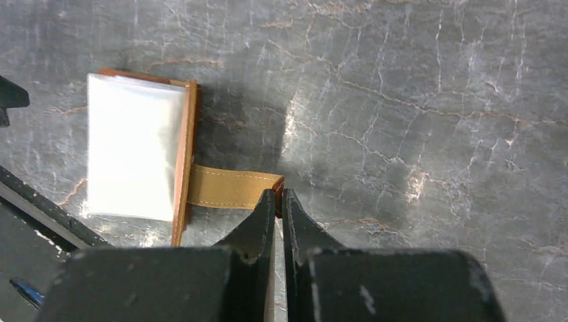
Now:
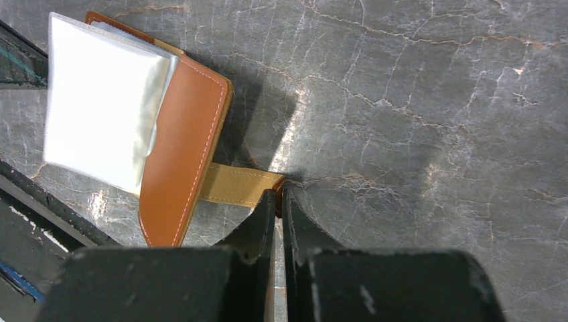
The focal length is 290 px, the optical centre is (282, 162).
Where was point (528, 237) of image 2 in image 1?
[517, 278]
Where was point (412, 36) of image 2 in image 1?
[422, 106]
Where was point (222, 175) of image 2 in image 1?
hidden
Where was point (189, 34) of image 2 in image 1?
[222, 86]
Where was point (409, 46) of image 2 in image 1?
[420, 114]
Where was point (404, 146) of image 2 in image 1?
[414, 197]
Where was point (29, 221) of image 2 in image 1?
[55, 245]
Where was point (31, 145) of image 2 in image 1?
[60, 174]
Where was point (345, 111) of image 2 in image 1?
[364, 164]
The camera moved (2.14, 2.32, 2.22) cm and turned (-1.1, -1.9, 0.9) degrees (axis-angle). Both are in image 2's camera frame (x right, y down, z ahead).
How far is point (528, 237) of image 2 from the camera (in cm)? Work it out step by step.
Match in image 1: (517, 278)
Lens distortion: small
Corrected for the turn = (517, 278) rotated by (1.1, 1.9, -0.9) degrees = (533, 271)
Parallax in y = 271 - 237 = 34 px
Pixels from centre = 271 - 162 = 109 px
Depth = (focal length * move down - pixels from centre * move ahead) / parallax = (290 * 2.32 - 109 * 2.22) / 34 = (672.8 - 241.98) / 34 = 430.82 / 34 = 12.7 cm
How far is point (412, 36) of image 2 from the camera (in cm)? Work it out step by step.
Match in image 1: (422, 106)
Lens distortion: small
Corrected for the turn = (422, 106) rotated by (1.1, 1.9, -0.9) degrees = (434, 97)
Parallax in y = 97 - 36 = 61 px
Pixels from centre = 97 - 162 = -65 px
Depth = (focal length * move down - pixels from centre * move ahead) / parallax = (290 * 2.32 - (-65) * 2.22) / 61 = (672.8 - (-144.3)) / 61 = 817.1 / 61 = 13.4 cm
